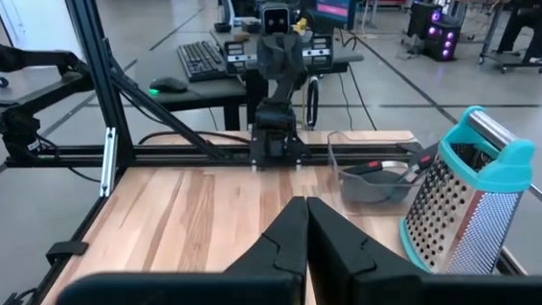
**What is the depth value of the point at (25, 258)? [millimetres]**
1531 millimetres, roughly.

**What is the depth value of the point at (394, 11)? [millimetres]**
6334 millimetres, roughly.

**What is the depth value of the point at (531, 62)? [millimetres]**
4205 millimetres, roughly.

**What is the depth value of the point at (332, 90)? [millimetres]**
3533 millimetres, roughly.

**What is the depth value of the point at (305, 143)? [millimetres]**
852 millimetres, roughly.

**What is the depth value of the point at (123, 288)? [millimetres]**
34 millimetres, roughly.

